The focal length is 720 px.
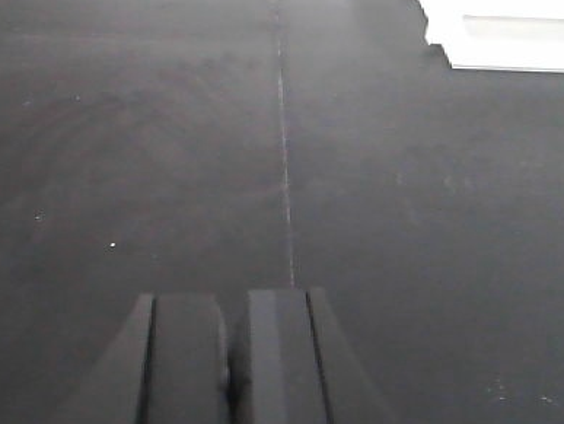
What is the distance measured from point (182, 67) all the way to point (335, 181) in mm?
184

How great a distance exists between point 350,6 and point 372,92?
0.574ft

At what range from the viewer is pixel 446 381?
0.316 meters

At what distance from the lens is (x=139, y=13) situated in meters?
0.632

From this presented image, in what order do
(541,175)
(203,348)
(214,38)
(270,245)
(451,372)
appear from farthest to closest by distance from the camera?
(214,38)
(541,175)
(270,245)
(451,372)
(203,348)

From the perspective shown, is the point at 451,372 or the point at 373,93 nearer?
the point at 451,372

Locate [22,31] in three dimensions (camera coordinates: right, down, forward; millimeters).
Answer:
(-219, -153, 588)

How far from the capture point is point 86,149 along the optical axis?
443 mm

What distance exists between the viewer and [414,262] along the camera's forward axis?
14.87 inches

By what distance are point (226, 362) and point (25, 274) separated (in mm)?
277

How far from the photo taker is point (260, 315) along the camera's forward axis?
0.103m

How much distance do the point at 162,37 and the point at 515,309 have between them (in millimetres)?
371

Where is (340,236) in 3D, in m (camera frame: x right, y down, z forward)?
(0.031, 0.013, 0.390)

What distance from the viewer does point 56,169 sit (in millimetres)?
422

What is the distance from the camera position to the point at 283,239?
38.3 cm

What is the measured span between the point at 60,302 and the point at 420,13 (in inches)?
18.33

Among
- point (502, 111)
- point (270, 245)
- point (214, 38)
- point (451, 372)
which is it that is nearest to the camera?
point (451, 372)

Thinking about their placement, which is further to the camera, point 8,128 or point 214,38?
point 214,38

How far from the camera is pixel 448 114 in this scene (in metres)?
0.514

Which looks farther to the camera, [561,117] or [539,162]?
[561,117]

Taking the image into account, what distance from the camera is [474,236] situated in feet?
1.312

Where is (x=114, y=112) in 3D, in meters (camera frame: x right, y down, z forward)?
(-0.115, -0.068, 0.485)

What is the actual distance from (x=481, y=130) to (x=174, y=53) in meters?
0.245
